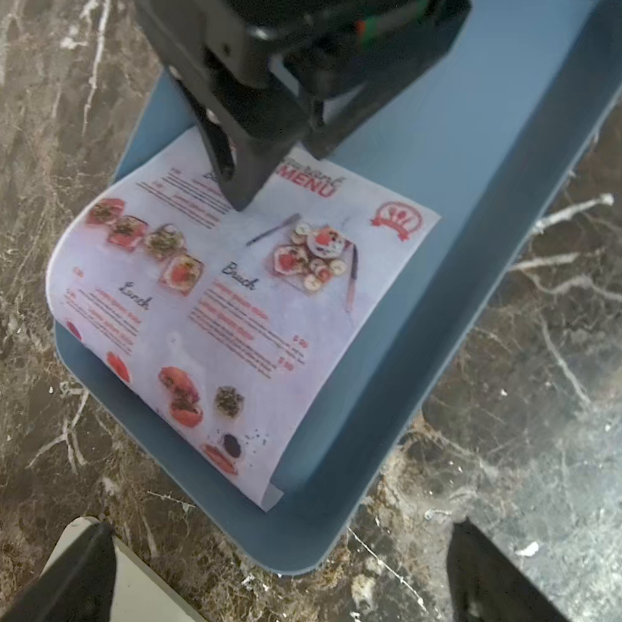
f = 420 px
how far is the menu off the gripper centerline, left or right? -> Left 2.5cm.
In the wrist-mounted camera's frame, is an up or a down shift needed to point at the menu? -> Up.
